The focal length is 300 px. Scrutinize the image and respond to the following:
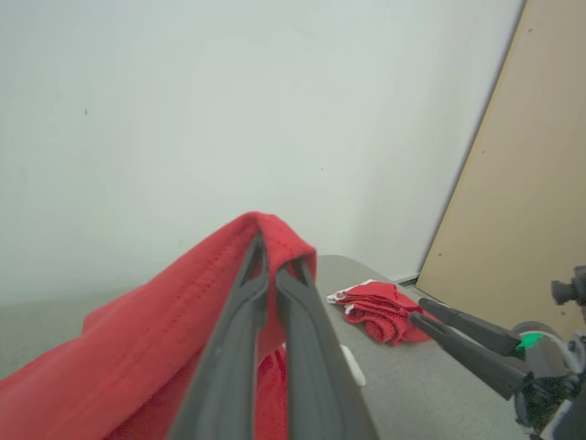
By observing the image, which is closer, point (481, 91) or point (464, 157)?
point (481, 91)

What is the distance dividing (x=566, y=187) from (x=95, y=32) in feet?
4.516

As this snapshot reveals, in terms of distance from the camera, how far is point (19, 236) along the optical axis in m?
0.426

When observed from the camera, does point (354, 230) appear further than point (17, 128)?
Yes

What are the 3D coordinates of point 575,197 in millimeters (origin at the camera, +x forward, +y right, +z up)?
(1021, 931, 74)

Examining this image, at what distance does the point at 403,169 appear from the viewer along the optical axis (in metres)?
1.086

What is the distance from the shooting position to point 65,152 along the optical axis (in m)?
0.431

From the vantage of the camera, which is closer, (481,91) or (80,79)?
(80,79)

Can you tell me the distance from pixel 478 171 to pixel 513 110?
0.807ft

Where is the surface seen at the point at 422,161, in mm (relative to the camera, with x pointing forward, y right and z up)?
(1160, 486, 220)

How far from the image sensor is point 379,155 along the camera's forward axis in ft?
3.176

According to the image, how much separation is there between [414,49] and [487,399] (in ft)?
2.963

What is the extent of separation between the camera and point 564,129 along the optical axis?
3.347 feet

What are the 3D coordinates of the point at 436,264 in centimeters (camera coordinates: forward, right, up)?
(143.6, 65.6, -20.4)

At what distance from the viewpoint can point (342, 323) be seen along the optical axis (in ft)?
1.536

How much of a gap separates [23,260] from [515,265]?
147.5 cm

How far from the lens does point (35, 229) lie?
438 millimetres

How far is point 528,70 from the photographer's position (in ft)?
3.537

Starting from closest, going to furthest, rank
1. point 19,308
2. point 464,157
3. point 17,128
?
point 19,308, point 17,128, point 464,157

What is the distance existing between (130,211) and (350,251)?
2.399 ft

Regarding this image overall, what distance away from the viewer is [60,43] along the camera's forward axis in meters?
0.382

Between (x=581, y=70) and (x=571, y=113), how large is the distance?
13.6 centimetres

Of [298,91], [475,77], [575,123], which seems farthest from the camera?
[475,77]
